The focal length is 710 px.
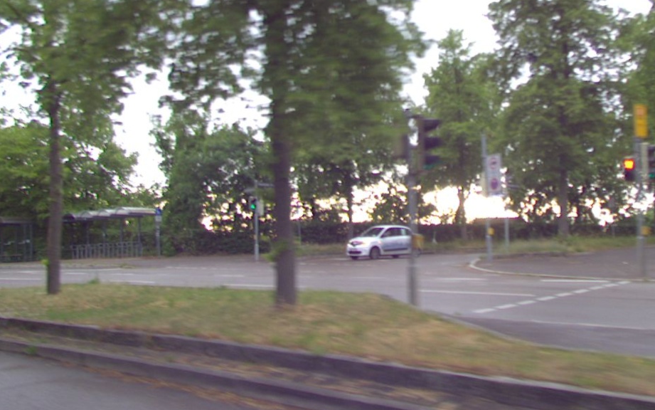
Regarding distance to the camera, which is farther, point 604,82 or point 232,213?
point 232,213

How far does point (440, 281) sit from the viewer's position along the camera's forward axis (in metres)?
20.4

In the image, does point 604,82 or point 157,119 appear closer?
point 157,119

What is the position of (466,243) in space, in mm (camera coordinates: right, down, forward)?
(8207, 2163, 41130)

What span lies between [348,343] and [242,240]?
33.2 meters

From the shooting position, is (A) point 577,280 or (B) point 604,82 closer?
(A) point 577,280

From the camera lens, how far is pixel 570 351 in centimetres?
749

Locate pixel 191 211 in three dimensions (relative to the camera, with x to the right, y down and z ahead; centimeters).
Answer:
(-731, 37, 3919)

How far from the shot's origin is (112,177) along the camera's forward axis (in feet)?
152

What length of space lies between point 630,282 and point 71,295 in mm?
12801

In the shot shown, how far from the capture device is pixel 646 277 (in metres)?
17.7

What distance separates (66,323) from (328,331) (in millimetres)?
4988

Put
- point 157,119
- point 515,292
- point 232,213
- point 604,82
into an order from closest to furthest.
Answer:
point 157,119
point 515,292
point 604,82
point 232,213

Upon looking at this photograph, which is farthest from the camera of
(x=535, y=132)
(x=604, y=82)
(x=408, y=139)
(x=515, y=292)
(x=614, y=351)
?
(x=604, y=82)

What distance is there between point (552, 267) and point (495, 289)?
6534 mm

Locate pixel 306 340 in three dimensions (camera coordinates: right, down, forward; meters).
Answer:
(-0.23, 1.49, 8.03)

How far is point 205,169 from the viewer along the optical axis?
40064mm

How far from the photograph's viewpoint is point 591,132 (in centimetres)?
2874

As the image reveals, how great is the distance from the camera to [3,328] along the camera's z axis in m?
11.0

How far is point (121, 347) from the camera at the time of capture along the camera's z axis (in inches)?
333

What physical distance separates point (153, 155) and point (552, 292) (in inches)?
1285

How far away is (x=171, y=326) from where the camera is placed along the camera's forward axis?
10.2 metres

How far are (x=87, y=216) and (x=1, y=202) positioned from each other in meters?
6.56
